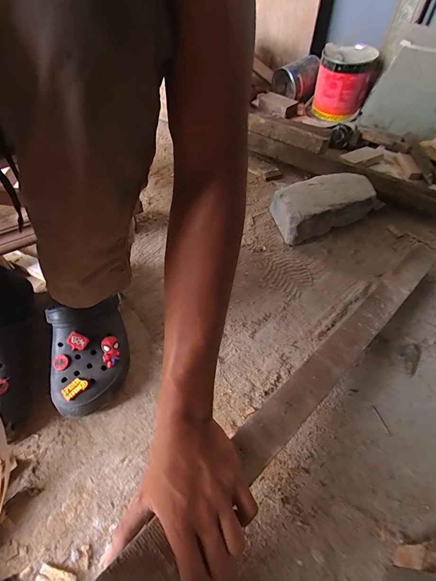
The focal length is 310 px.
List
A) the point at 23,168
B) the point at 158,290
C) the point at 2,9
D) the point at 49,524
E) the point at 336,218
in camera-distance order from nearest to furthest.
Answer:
1. the point at 2,9
2. the point at 23,168
3. the point at 49,524
4. the point at 158,290
5. the point at 336,218

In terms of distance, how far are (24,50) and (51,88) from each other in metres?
0.017

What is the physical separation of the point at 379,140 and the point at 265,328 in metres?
0.685

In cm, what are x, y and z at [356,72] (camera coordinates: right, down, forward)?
(37.5, -59.1, 83.7)

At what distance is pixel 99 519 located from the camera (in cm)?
36.1

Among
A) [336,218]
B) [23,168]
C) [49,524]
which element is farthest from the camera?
[336,218]

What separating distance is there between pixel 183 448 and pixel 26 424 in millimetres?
264

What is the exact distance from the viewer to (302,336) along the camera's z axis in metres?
0.511

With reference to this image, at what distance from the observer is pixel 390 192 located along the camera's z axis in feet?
2.136

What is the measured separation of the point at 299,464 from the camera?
399 mm

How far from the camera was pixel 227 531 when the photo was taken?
257 millimetres

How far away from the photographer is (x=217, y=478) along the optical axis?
273mm

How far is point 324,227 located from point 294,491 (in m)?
0.486

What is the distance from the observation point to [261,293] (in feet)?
1.842

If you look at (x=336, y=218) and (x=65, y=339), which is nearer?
(x=65, y=339)

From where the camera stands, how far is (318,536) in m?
0.355

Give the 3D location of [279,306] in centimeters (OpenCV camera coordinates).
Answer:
(10.9, 2.8, 54.5)

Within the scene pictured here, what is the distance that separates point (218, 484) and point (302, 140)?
0.754 metres

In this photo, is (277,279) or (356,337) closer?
(356,337)

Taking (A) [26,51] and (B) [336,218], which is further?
(B) [336,218]

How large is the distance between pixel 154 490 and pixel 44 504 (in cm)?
19.2

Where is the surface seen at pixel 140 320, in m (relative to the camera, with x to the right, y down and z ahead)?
(-0.132, 0.050, 0.523)

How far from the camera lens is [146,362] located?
476 mm
